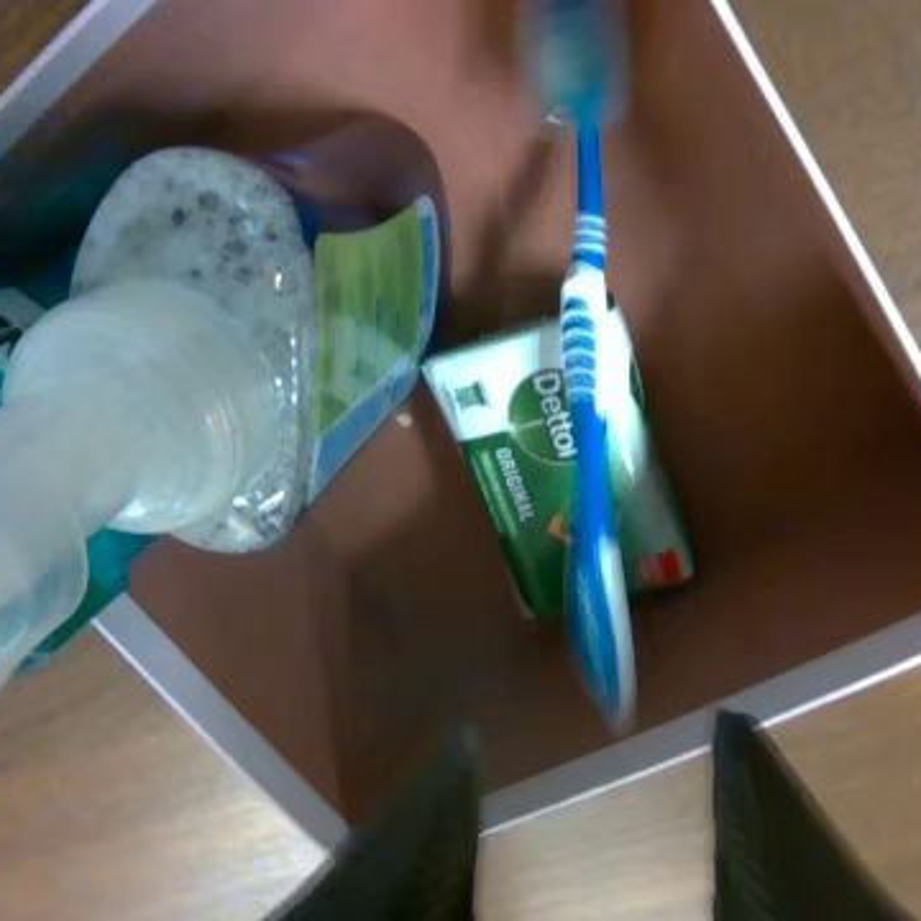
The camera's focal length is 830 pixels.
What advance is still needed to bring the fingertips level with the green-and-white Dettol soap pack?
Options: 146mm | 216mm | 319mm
146mm

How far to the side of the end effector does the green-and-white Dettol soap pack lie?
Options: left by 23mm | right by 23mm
left by 23mm

